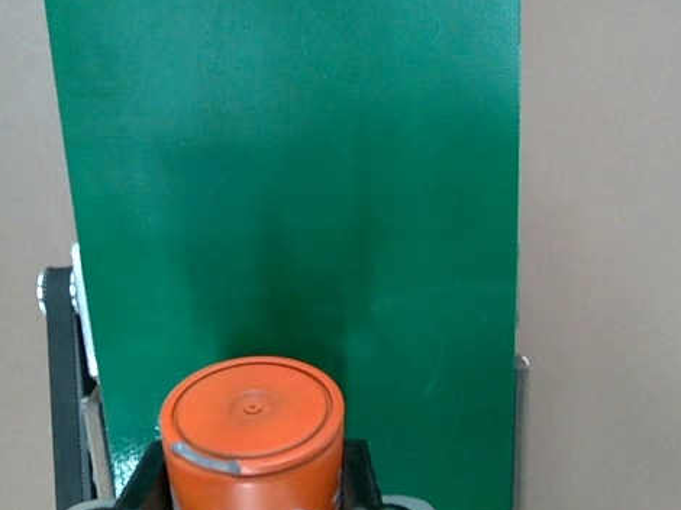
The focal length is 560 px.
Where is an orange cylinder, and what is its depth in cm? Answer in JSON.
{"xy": [252, 468], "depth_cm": 12.5}
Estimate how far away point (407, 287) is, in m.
0.192
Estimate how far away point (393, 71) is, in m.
0.176
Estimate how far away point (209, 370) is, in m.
0.157
